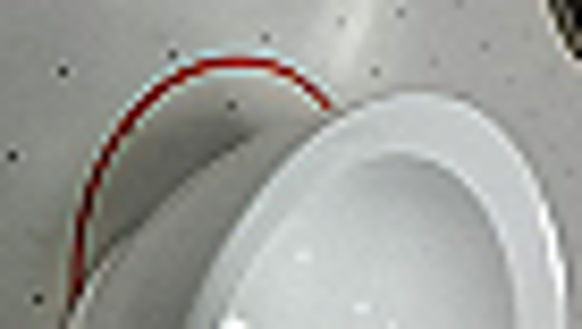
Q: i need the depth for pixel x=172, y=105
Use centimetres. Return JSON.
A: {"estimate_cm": 21.5}
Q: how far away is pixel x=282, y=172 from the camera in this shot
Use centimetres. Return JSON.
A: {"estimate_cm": 14.5}
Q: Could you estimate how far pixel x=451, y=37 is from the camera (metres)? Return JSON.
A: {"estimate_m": 0.310}
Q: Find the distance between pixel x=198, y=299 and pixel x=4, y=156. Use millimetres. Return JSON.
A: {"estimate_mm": 76}
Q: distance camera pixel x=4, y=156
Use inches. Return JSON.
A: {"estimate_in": 7.1}
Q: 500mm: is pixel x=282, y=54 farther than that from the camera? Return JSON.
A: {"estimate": false}
